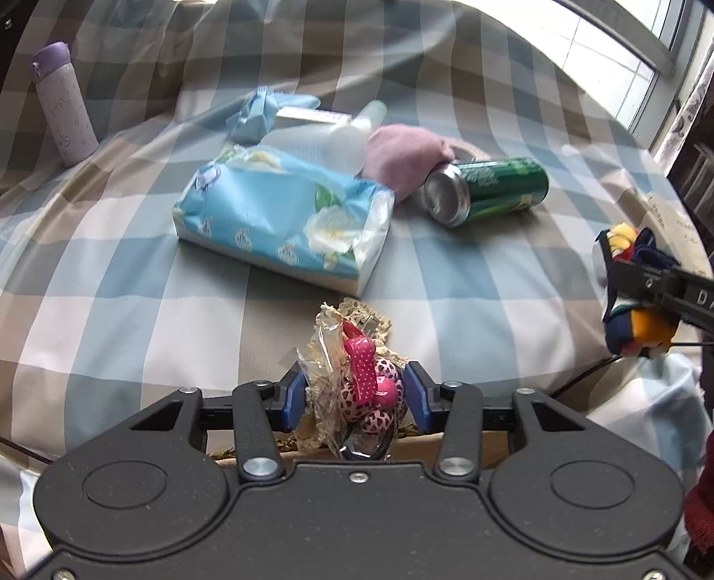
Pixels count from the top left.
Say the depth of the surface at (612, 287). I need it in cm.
15.8 cm or so.
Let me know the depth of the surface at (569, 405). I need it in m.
Roughly 0.238 m.
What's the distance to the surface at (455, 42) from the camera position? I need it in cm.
About 41.6 cm from the camera.
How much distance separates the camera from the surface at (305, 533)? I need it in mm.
42 mm, roughly.
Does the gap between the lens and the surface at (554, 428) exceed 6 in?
No
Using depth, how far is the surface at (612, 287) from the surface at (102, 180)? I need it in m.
Roughly 0.465 m.
